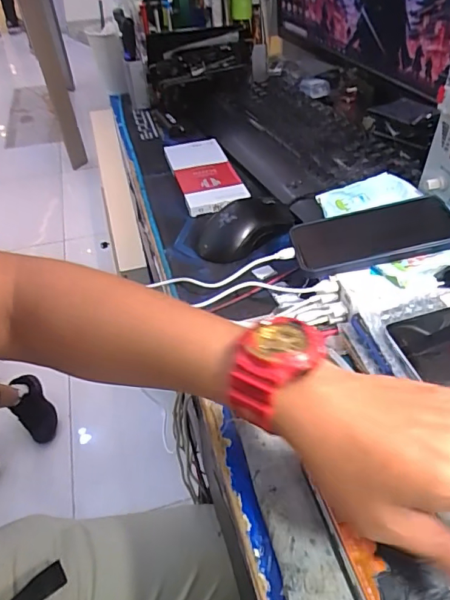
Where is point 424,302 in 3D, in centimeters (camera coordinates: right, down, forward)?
(17.8, 0.2, 41.3)

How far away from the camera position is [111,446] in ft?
4.485

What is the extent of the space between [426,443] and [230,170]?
52.0 centimetres

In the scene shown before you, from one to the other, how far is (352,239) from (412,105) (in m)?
0.304

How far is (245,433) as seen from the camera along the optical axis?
0.367 metres

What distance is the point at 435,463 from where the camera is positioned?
0.227 m

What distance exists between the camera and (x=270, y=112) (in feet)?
2.579

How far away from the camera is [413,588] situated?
275 millimetres

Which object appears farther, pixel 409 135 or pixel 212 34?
pixel 212 34

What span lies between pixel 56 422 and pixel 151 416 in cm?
27.6

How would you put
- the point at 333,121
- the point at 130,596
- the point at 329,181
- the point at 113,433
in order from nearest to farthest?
the point at 130,596, the point at 329,181, the point at 333,121, the point at 113,433

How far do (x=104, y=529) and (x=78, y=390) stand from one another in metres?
0.872

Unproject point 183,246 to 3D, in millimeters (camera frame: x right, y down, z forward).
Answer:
(-51, -65, 578)

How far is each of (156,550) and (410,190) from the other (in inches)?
20.01

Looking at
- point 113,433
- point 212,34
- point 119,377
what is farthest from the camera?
point 113,433

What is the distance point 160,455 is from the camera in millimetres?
1355

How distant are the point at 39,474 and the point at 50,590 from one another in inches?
38.42

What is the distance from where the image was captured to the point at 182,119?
80.7 centimetres

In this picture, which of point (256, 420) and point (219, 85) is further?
point (219, 85)

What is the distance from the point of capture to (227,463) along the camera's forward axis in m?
0.364

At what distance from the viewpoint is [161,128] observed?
2.684ft

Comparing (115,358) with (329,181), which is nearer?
(115,358)

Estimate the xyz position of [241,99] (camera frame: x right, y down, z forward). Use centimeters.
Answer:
(2.8, -34.1, 80.0)
